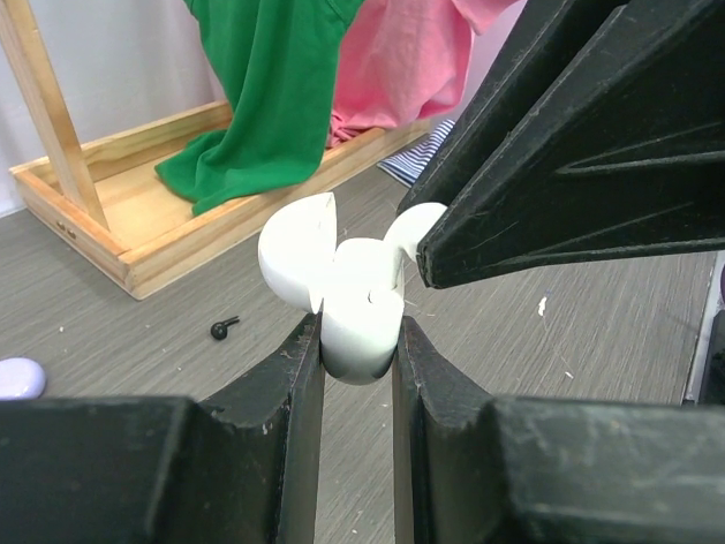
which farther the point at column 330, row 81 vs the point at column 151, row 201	The point at column 151, row 201
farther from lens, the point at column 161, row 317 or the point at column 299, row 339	The point at column 161, row 317
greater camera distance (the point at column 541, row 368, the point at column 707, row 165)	The point at column 541, row 368
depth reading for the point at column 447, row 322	47 centimetres
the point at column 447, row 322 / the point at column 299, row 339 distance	37 centimetres
